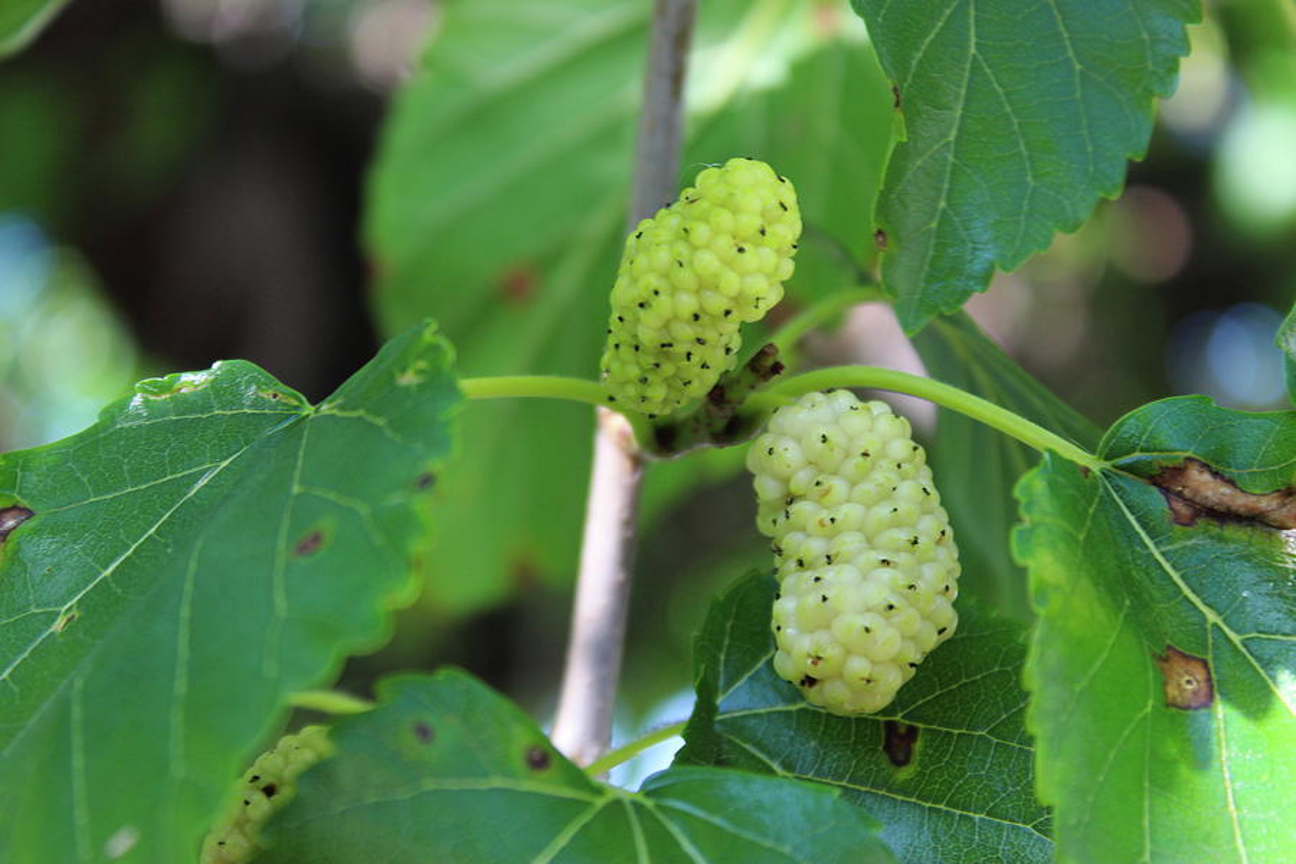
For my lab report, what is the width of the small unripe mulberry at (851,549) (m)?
0.012 meters.
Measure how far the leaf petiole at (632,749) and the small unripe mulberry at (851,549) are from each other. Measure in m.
0.026 meters.
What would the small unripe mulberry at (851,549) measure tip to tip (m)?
0.022 meters.
